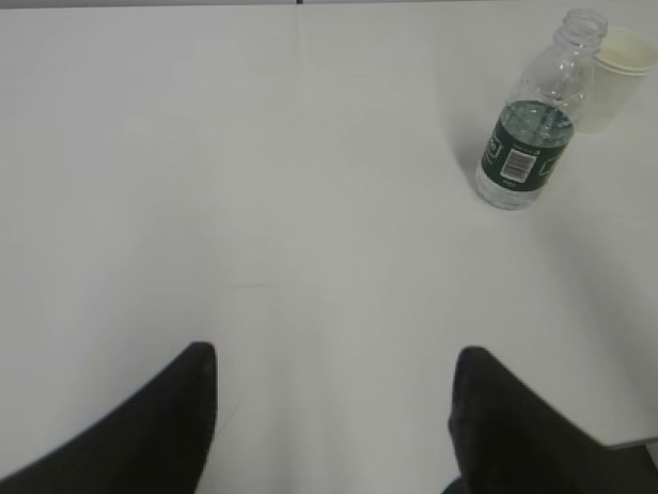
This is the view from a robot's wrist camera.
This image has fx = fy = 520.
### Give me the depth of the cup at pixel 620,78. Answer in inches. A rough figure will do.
19 in

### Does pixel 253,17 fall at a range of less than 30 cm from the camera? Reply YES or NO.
NO

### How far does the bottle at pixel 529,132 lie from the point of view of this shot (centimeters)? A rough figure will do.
40 cm

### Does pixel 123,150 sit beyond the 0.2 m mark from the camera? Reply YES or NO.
YES

